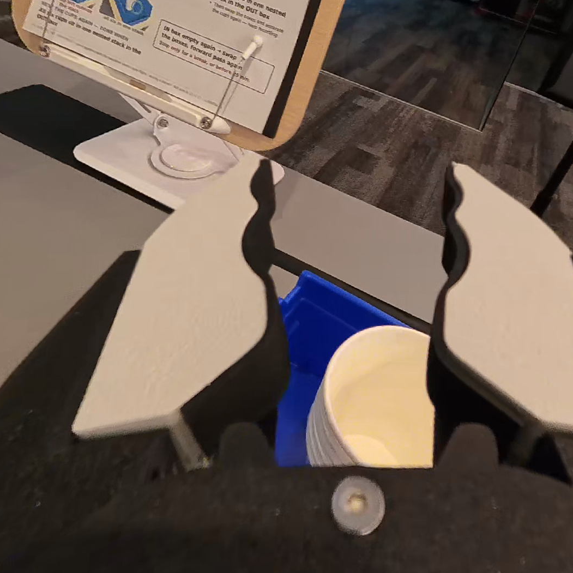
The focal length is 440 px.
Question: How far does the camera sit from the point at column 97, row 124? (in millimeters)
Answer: The point at column 97, row 124 appears at a camera distance of 623mm.

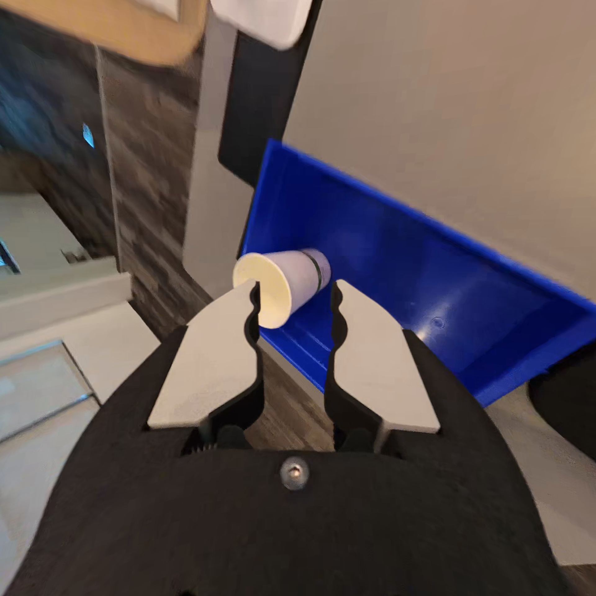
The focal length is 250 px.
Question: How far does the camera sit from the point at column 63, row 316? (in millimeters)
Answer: The point at column 63, row 316 appears at a camera distance of 2599mm.

